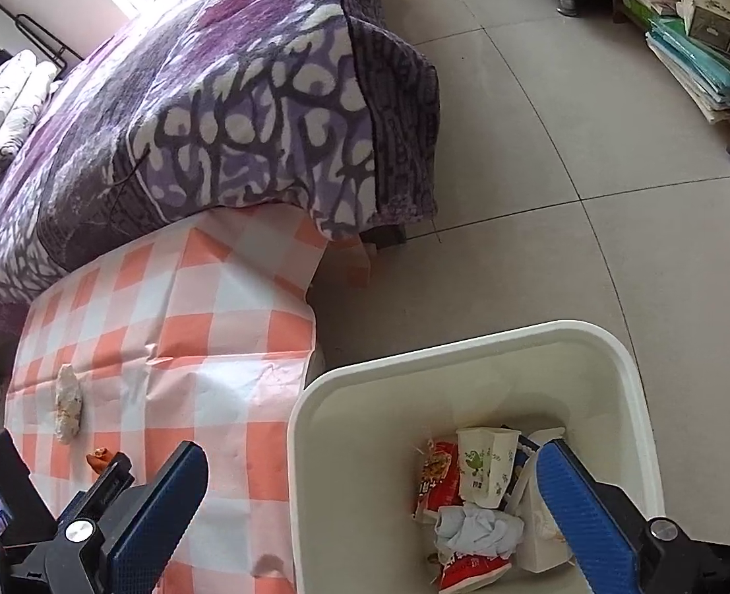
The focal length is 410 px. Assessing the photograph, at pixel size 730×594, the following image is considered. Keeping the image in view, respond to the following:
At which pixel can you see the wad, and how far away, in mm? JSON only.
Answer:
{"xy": [68, 404], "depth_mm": 344}

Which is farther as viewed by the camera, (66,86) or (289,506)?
(66,86)

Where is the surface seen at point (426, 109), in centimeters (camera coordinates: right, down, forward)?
(6.4, -20.2, 39.9)

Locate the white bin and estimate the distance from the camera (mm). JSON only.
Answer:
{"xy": [507, 378], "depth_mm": 272}

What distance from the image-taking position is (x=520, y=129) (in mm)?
637

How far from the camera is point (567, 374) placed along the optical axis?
0.845 ft

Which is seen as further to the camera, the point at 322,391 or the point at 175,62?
the point at 175,62

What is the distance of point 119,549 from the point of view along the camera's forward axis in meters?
0.060

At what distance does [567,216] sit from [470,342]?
0.405 meters

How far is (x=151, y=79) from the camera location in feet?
1.575

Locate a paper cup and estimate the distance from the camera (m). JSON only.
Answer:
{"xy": [484, 464], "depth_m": 0.360}

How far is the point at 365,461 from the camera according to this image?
0.329 metres

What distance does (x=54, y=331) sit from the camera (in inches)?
17.84

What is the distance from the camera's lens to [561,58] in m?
0.684

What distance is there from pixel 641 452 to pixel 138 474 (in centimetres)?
38.1

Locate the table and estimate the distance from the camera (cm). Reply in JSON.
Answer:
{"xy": [243, 365], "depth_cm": 31.4}

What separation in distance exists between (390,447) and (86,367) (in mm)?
348

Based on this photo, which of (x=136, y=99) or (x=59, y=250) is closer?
(x=136, y=99)

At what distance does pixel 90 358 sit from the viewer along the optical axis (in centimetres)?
37.7

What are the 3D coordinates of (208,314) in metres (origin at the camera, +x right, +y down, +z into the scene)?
(-0.143, 0.014, 0.351)

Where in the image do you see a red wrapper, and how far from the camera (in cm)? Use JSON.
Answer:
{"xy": [467, 573], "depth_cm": 32.3}

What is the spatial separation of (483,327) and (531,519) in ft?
0.833
